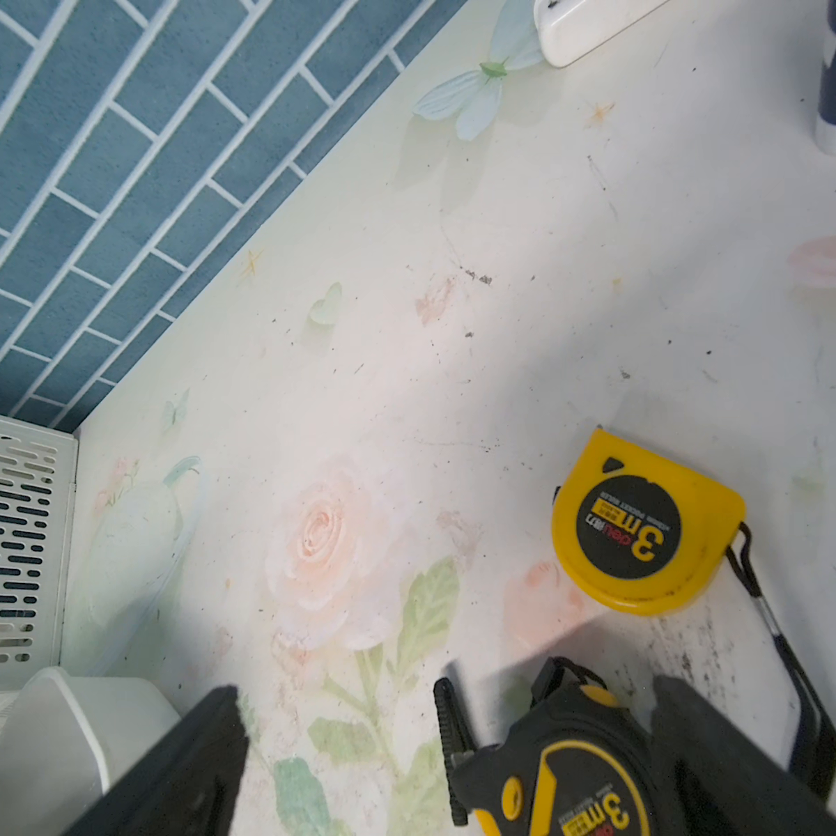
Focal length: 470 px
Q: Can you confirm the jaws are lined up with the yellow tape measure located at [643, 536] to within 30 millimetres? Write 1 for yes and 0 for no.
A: 0
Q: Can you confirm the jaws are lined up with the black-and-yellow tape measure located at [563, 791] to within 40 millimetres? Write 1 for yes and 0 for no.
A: 0
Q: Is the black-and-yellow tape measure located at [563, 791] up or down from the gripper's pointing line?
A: down
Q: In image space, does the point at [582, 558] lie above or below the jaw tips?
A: above
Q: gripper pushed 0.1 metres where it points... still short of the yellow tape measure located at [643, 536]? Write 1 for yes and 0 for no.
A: 0
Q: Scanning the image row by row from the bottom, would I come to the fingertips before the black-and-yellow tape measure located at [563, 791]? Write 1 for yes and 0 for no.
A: 0
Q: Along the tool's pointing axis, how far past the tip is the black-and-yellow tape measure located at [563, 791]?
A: 23 millimetres
